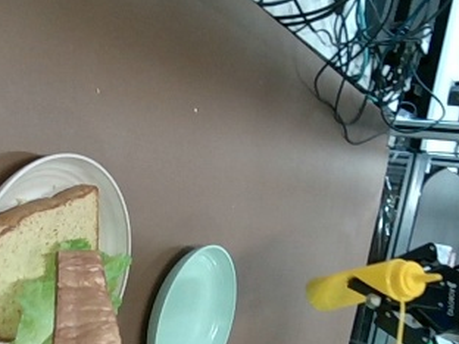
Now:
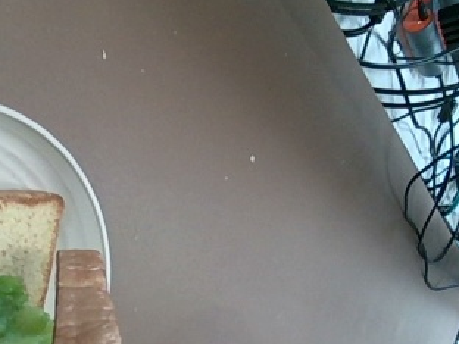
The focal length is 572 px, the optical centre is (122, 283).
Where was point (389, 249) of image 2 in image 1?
[310, 128]
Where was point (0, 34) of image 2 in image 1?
[47, 106]
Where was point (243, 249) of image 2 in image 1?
[201, 170]
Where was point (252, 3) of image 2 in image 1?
[177, 10]
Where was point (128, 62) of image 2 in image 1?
[112, 87]
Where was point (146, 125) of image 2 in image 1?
[128, 119]
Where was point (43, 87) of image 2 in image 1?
[71, 124]
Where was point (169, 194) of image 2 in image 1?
[149, 154]
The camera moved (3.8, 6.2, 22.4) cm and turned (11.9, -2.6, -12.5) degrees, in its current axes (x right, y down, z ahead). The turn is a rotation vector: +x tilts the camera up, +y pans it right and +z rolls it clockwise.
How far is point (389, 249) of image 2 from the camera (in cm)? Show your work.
In image 1: (310, 128)
Lens distortion: small
With the camera's turn undone = (310, 128) rotated by (-11.9, 2.6, 12.5) degrees = (350, 294)
Shift in y = 294 - 249 = 45 px
Pixels from centre = 294 - 283 = 11 px
Depth = (focal length · move down - pixels from centre · move ahead) / shift = (572 · 6.2 - 11 · 22.4) / 45 = (3546.4 - 246.4) / 45 = 3300 / 45 = 73.3 cm
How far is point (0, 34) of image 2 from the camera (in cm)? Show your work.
In image 1: (47, 106)
Lens distortion: small
With the camera's turn undone = (47, 106) rotated by (-11.9, 2.6, 12.5) degrees = (101, 221)
Shift in y = 221 - 34 = 187 px
Pixels from centre = 221 - 283 = -62 px
Depth = (focal length · move down - pixels from centre · move ahead) / shift = (572 · 6.2 - (-62) · 22.4) / 187 = (3546.4 - (-1388.8)) / 187 = 4935.2 / 187 = 26.4 cm
